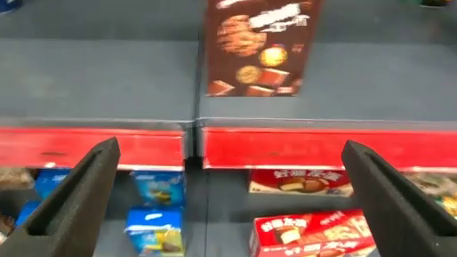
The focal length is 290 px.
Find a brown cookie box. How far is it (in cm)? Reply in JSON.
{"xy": [260, 28], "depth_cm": 24.3}
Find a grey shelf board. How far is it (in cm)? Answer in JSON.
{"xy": [236, 205], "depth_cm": 69.6}
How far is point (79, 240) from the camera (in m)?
0.09
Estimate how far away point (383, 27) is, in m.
0.38
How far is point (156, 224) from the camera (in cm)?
50.7
